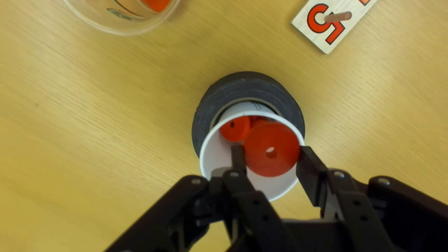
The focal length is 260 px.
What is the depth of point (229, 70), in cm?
29.7
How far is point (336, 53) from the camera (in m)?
0.287
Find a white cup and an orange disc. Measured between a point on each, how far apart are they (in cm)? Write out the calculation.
White cup: pixel (215, 156), depth ~ 24.7 cm
Orange disc: pixel (271, 144), depth ~ 16.5 cm
Difference in the image plane ~ 4.2 cm
Depth difference = 24.7 - 16.5 = 8.2 cm
Total distance = sqrt(difference in the image plane**2 + depth difference**2) = sqrt(4.2**2 + 8.2**2) = 9.2 cm
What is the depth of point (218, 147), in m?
0.265
